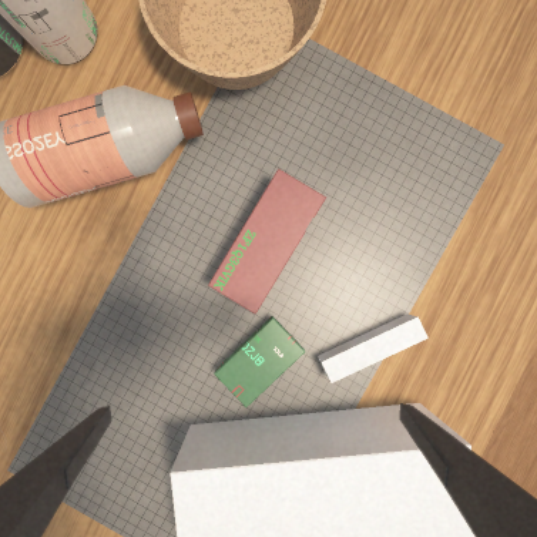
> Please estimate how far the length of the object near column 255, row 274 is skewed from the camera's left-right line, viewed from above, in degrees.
59 degrees.
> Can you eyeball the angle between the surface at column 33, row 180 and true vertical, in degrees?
44 degrees.
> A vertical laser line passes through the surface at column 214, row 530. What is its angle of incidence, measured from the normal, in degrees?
0 degrees.
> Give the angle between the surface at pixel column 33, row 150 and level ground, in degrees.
11 degrees.
